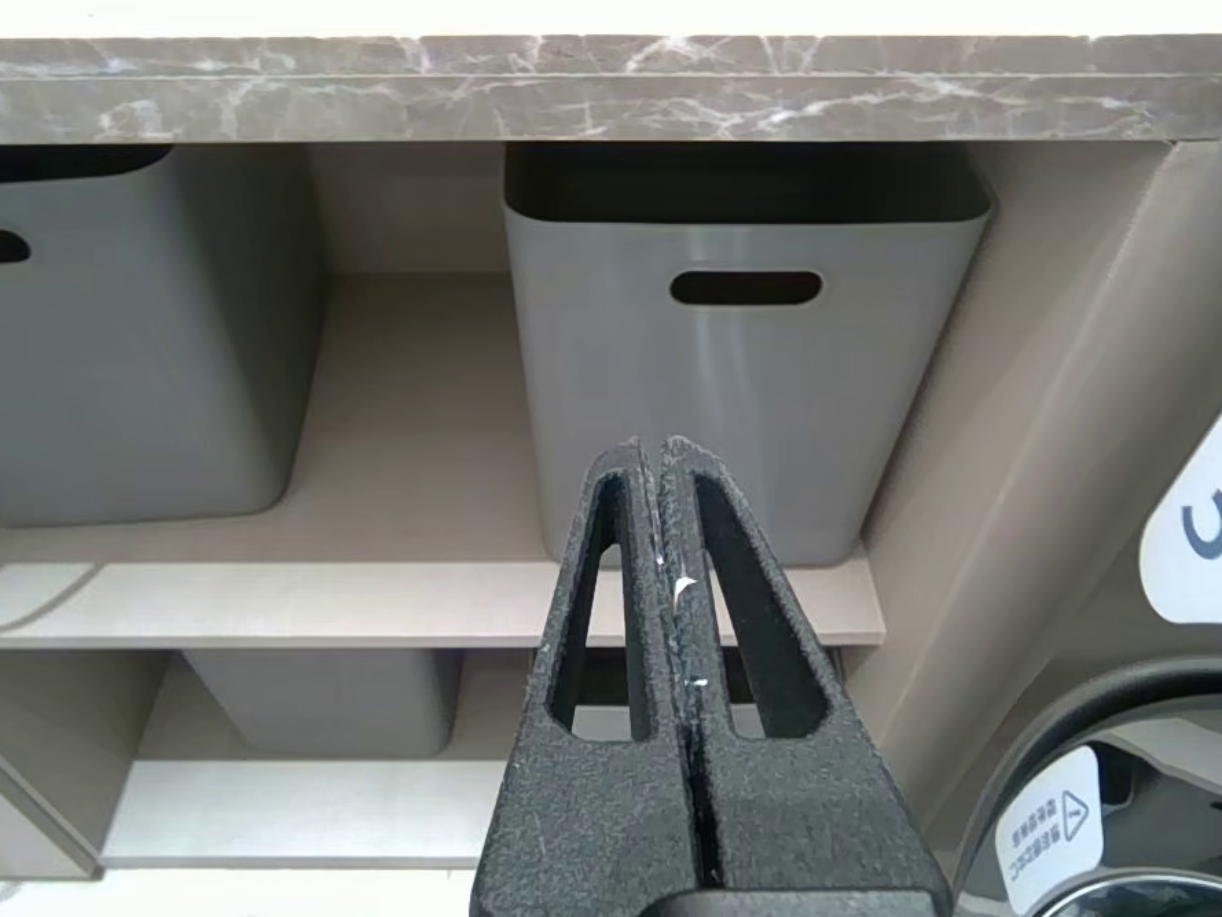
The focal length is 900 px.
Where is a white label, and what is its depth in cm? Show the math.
Pixel: (1050, 822)
Edge pixels: (1026, 787), (1080, 873)
Apparent span = √((1080 - 1026)² + (873 - 787)²) = 102 px
Actual span ≈ 4.6 cm
Distance = focal length · actual span / apparent span = 900 · 4.6 / 102 = 40.6 cm
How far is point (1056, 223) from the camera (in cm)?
39.5
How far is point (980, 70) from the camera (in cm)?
29.6
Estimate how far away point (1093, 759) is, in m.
0.375
